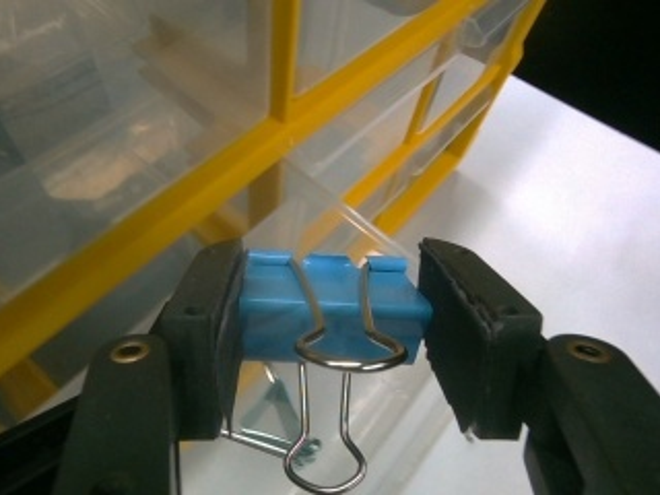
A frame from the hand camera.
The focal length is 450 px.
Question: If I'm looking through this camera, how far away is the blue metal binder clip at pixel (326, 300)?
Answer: 8.8 centimeters.

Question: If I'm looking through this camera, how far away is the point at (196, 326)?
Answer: 6.8 centimeters.

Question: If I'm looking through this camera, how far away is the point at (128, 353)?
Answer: 6.6 centimeters.

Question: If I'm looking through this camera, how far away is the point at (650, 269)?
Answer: 41.6 centimeters.

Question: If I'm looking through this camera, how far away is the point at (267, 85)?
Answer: 12.8 centimeters.

